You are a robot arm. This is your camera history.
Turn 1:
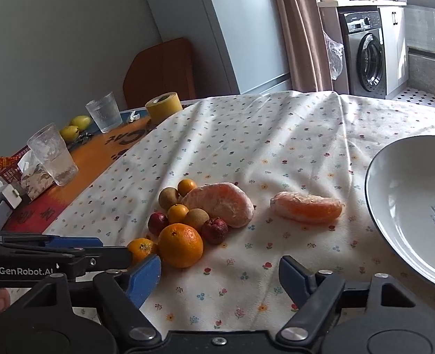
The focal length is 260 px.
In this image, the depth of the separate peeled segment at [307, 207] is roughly 230 mm.
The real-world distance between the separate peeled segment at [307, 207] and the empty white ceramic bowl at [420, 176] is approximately 144 mm.
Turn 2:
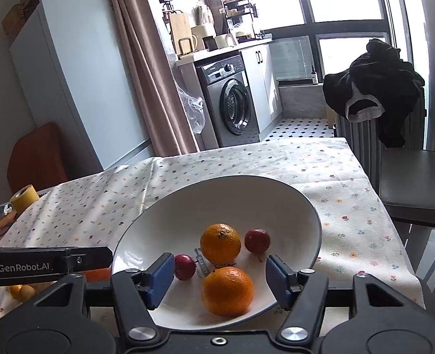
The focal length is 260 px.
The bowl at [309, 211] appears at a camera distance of 235 mm.
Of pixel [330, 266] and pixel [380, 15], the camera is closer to pixel [330, 266].
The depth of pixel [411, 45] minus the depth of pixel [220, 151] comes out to 647 mm.
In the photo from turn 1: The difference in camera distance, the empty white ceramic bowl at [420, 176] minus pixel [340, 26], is -1016 mm.
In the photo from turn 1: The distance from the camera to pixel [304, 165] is 312 mm.
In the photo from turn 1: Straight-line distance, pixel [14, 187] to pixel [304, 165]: 631 mm.
